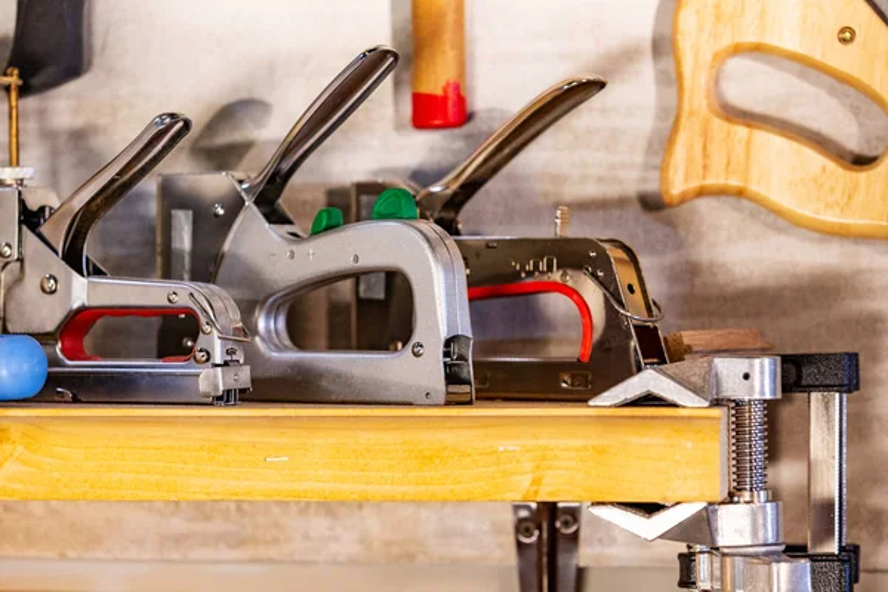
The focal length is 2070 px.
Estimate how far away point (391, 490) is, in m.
0.951
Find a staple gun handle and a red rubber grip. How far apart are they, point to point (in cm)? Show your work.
Staple gun handle: pixel (502, 150), depth ≈ 109.4 cm
Red rubber grip: pixel (543, 290), depth ≈ 106.1 cm
Offset in the image plane ≈ 7.7 cm
Depth offset = 109.4 − 106.1 = 3.3 cm
Distance = √(offset in the image plane² + depth offset²) = √(7.7² + 3.3²) = 8.4 cm
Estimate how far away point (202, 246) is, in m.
1.107
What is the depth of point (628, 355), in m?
1.036
